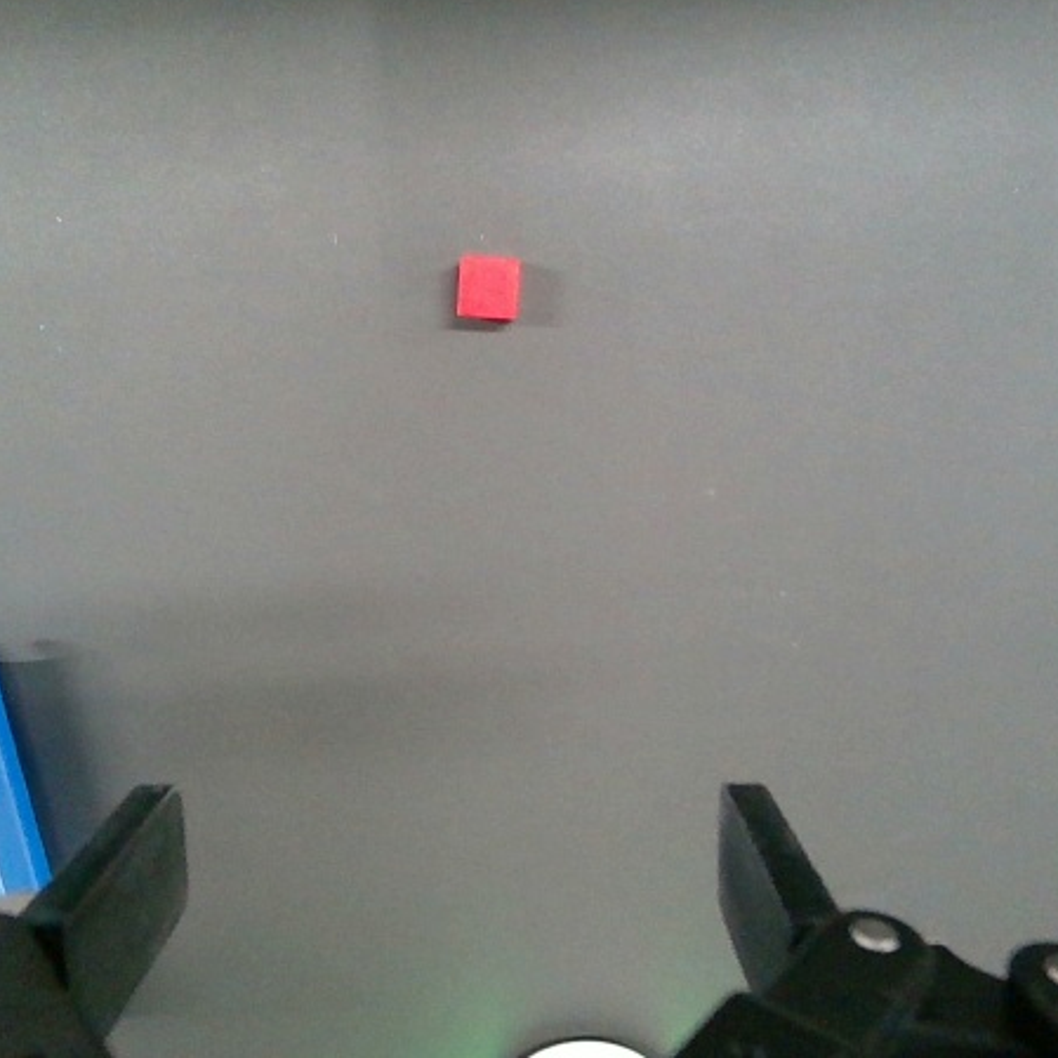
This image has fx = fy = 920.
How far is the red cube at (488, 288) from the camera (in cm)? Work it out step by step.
Actual size ≈ 3.8 cm
Opposite edges: (488, 255), (488, 319)
Apparent size = 319 - 255 = 64 px
Distance from the camera = focal length * actual size / apparent size = 920 * 3.8 / 64 = 54.6 cm
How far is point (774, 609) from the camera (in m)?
0.61
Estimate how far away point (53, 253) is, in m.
0.58
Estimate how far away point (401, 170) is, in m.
0.57
